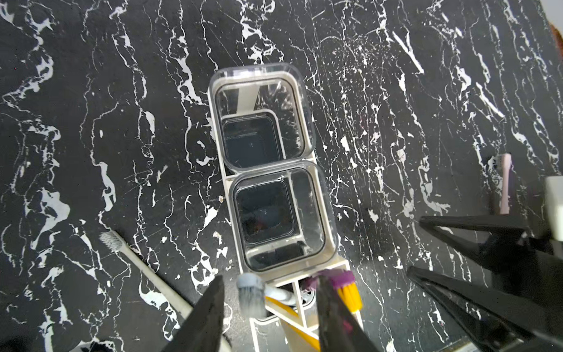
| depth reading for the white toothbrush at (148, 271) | 22.2 cm |
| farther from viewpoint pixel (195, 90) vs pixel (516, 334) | pixel (195, 90) |
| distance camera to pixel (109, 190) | 22.5 cm |
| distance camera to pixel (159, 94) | 24.7 cm |
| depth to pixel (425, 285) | 19.1 cm |
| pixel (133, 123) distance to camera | 23.7 cm |
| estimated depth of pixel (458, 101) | 35.7 cm |
